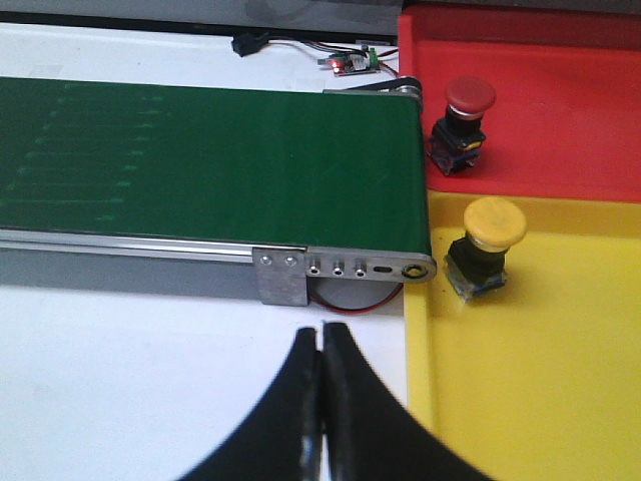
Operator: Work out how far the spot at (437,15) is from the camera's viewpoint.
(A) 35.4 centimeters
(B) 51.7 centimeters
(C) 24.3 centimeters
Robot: (B) 51.7 centimeters
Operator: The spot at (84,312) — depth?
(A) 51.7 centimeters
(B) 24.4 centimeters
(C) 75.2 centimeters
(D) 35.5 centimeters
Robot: (D) 35.5 centimeters
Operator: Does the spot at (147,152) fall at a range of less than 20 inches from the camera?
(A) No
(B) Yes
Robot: (B) Yes
